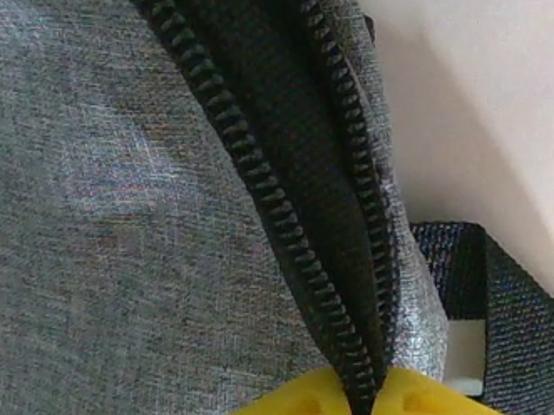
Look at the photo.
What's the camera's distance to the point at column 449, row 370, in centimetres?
approx. 14.3 cm
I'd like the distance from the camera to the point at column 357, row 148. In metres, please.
approx. 0.083 m
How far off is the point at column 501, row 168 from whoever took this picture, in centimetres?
approx. 13.1 cm
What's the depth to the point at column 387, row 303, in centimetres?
approx. 8.6 cm
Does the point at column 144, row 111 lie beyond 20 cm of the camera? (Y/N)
N
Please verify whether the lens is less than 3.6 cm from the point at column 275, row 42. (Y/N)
N
